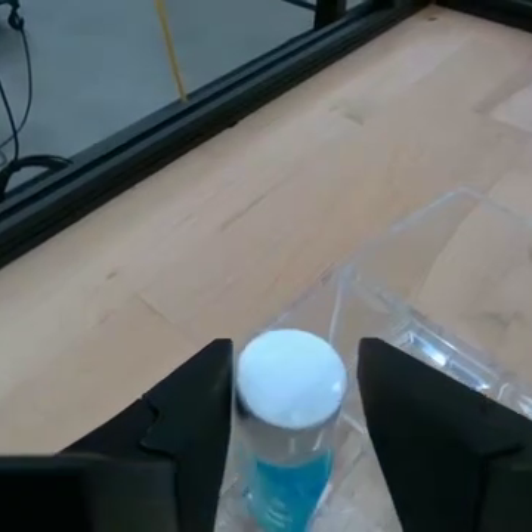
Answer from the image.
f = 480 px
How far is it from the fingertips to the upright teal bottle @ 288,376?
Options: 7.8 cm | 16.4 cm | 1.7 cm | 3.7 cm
1.7 cm

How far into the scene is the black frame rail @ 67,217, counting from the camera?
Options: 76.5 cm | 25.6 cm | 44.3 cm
25.6 cm

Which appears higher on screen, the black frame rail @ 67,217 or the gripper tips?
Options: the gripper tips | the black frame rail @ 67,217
the black frame rail @ 67,217

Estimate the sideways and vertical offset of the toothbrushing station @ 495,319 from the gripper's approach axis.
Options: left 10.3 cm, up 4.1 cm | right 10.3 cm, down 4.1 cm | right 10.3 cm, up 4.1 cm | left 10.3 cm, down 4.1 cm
right 10.3 cm, down 4.1 cm

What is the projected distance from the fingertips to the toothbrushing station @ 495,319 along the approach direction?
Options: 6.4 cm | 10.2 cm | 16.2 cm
10.2 cm

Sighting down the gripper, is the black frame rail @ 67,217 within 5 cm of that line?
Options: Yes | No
No

